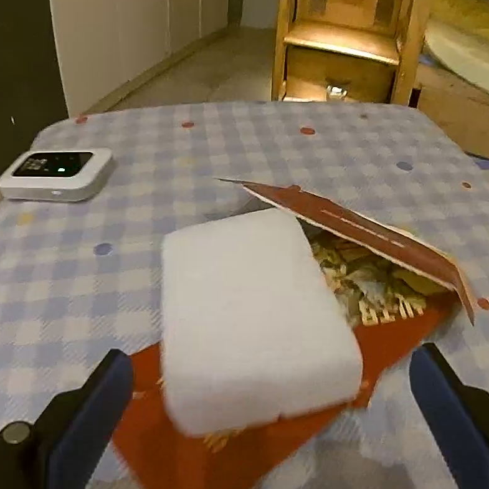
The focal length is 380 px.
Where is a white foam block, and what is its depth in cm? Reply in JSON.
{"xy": [260, 342], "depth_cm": 13.9}
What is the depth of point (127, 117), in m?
0.367
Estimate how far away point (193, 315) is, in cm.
15.0
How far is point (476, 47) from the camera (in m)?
1.084
